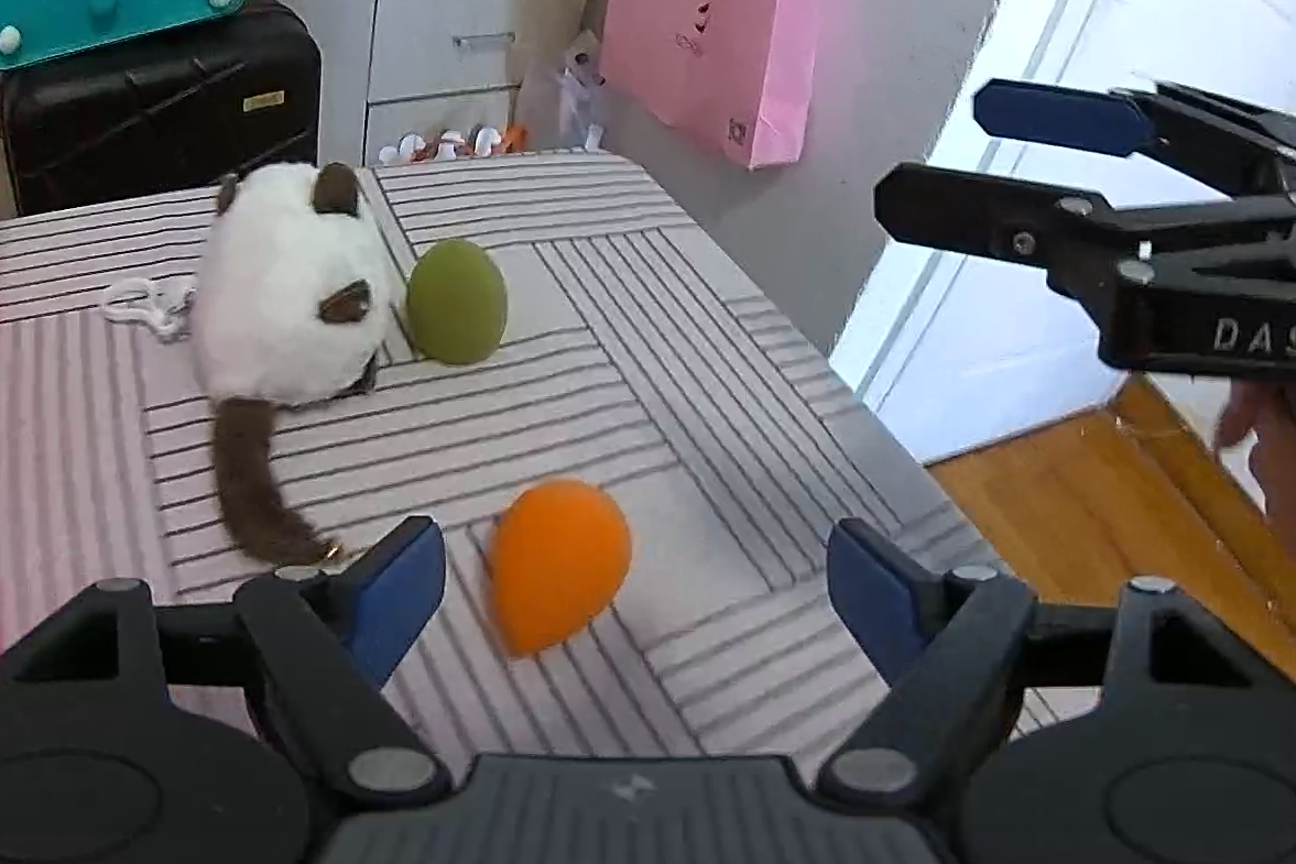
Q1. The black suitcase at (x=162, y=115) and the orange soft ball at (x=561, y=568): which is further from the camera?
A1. The black suitcase is the farther one.

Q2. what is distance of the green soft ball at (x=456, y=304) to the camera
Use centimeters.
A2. Estimated at 29.0 cm.

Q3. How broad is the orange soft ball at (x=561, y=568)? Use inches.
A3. Around 1.9 in, I'd say.

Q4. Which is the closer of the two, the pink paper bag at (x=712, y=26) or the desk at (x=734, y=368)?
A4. Should be the desk.

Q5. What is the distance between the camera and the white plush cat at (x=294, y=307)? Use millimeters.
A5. I'd say 237 mm.

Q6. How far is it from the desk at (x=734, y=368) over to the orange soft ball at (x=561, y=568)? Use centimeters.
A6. It comes to 15.4 cm.

